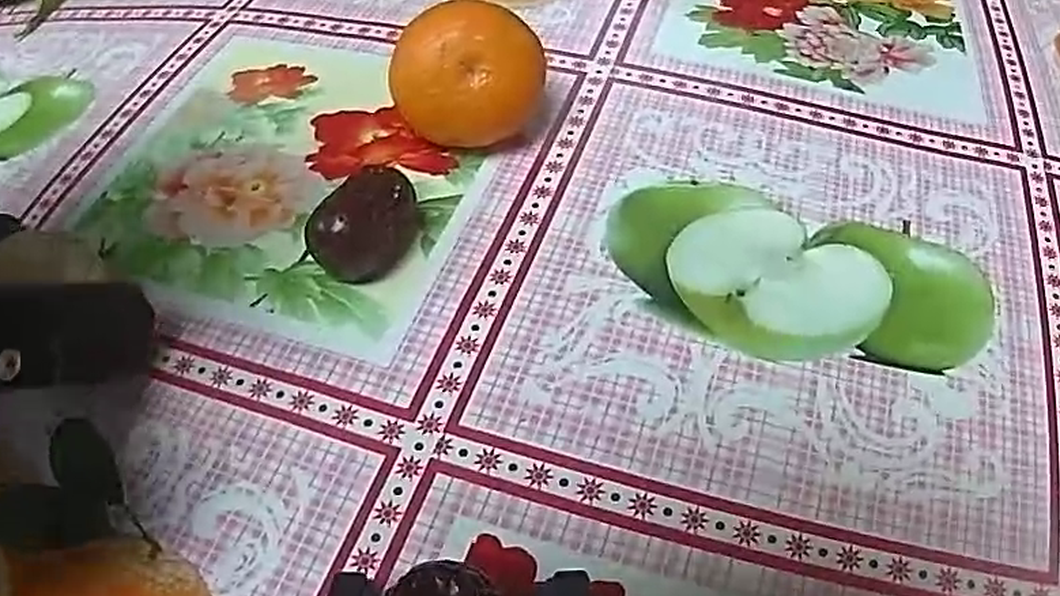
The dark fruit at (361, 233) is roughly 2.5 cm across.
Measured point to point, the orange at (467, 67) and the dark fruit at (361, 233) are 4.7 cm apart.
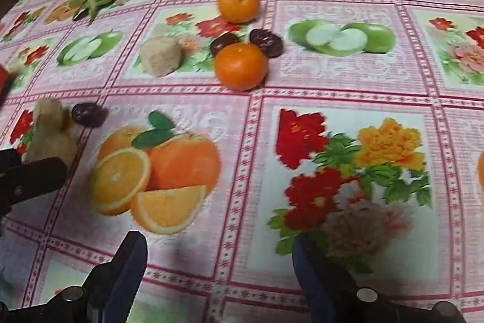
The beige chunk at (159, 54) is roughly 3.0 cm across.
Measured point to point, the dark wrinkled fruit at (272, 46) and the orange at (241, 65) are 3.7 cm apart.
